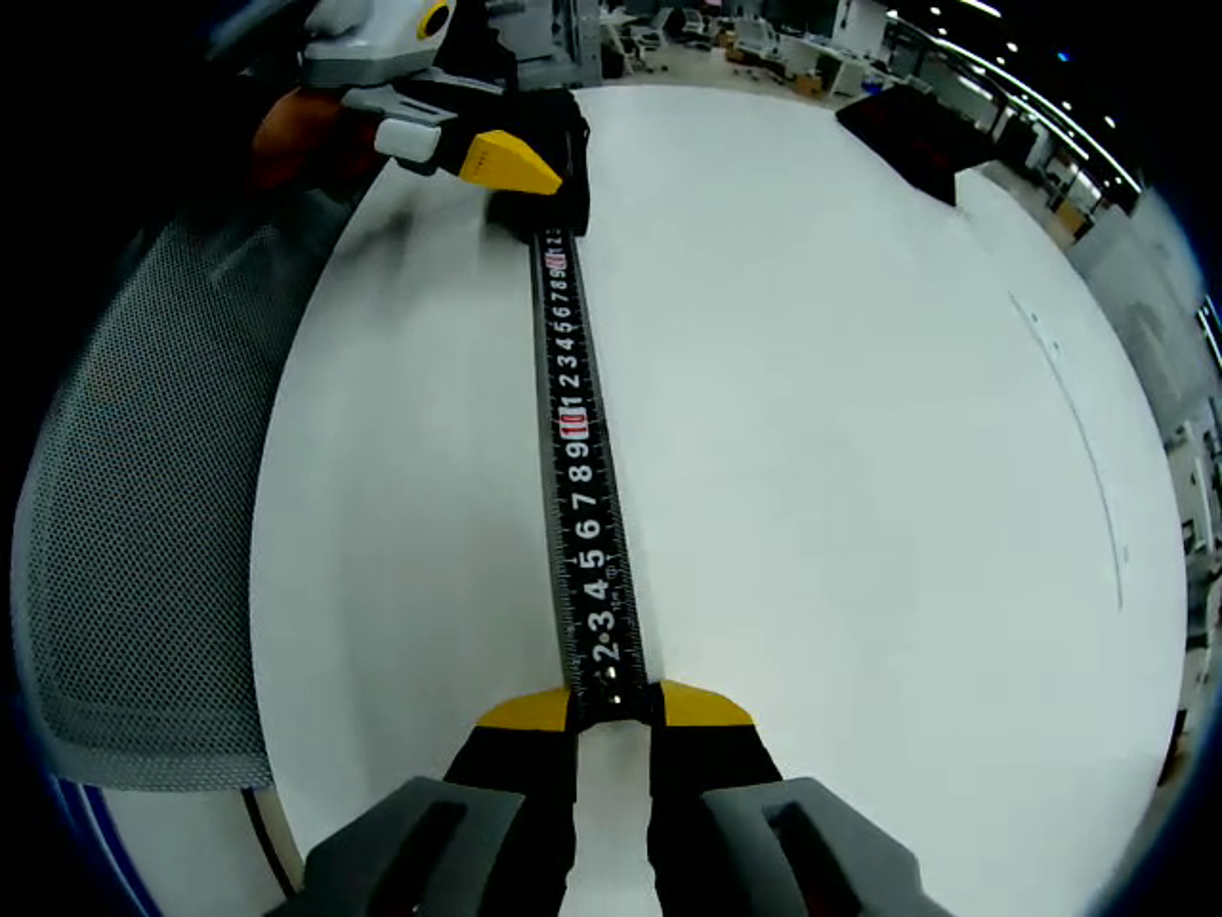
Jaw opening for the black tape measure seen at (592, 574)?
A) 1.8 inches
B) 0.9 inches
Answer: B
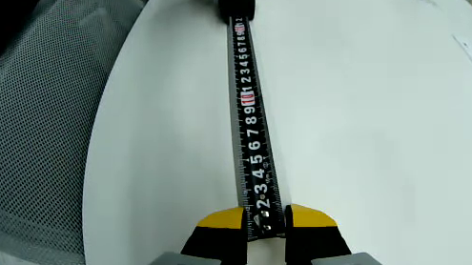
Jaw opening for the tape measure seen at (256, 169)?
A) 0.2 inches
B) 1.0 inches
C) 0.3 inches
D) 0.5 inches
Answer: B
